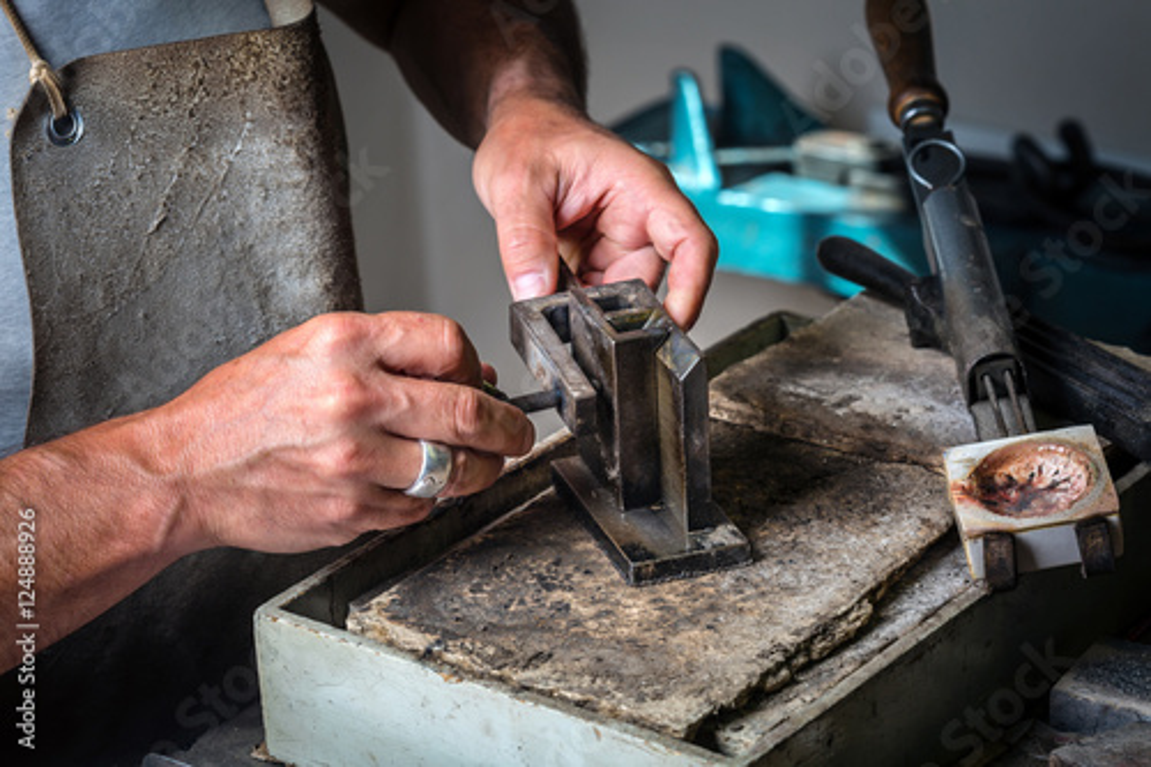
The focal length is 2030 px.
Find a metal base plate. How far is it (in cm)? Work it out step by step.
Pixel: (648, 533)
Edge pixels: (555, 489), (744, 563)
Span in the image = √((744 - 555)² + (563 - 489)²) = 203 px
Physical span ≈ 8.0 cm
Depth = focal length × physical span / span in the image = 2030 × 8.0 / 203 = 80.0 cm
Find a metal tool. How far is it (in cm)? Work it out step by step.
Pixel: (629, 427)
Edge pixels: (565, 266), (689, 574)
Span in the image = √((689 - 565)² + (574 - 266)²) = 332 px
Physical span ≈ 13.1 cm
Depth = focal length × physical span / span in the image = 2030 × 13.1 / 332 = 80.1 cm
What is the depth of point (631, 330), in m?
0.79
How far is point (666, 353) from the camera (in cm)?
77.9
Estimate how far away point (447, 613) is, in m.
0.77
